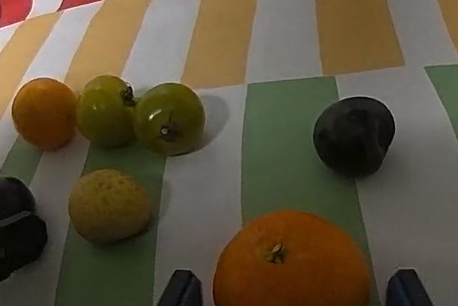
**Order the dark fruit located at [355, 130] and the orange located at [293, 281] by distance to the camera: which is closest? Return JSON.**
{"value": "orange"}

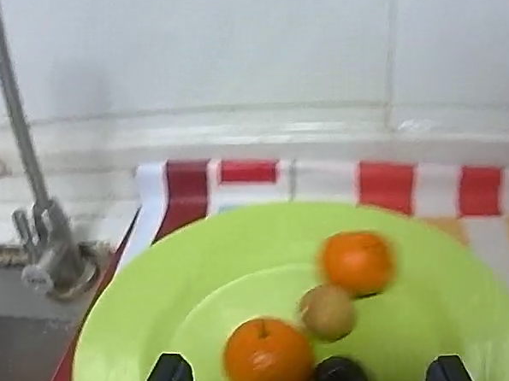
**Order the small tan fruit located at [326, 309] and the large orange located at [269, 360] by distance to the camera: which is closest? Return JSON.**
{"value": "large orange"}

